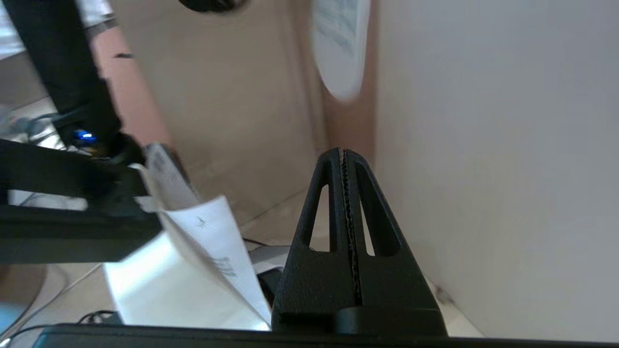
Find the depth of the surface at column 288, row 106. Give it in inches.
The camera's distance to the surface at column 288, row 106 comes out to 34 inches.

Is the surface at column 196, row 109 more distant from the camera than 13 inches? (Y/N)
Y

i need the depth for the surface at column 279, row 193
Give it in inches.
The camera depth at the surface at column 279, row 193 is 44 inches.

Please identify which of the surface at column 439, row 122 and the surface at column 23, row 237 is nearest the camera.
When the surface at column 439, row 122 and the surface at column 23, row 237 are compared by distance to the camera, the closer is the surface at column 23, row 237.

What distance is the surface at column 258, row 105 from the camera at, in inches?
In this image, the depth of the surface at column 258, row 105 is roughly 32 inches.

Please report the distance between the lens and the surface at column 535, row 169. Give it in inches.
Measured from the camera, the surface at column 535, row 169 is 17 inches away.

